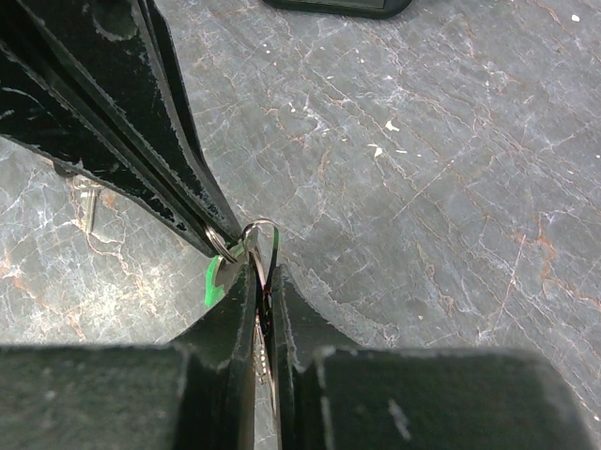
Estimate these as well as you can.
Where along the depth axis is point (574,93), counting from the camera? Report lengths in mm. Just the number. 338
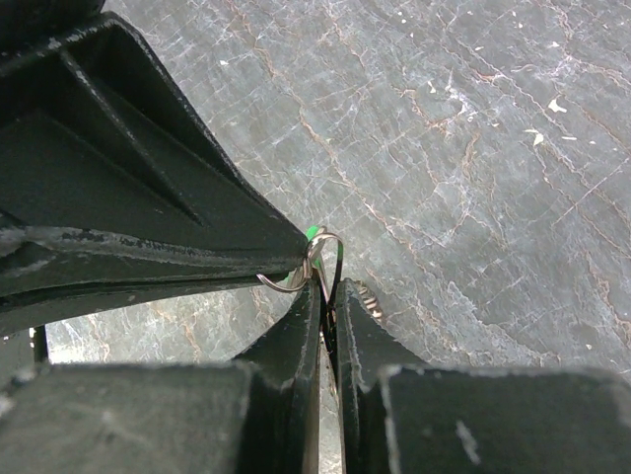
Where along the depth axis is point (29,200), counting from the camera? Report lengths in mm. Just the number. 82
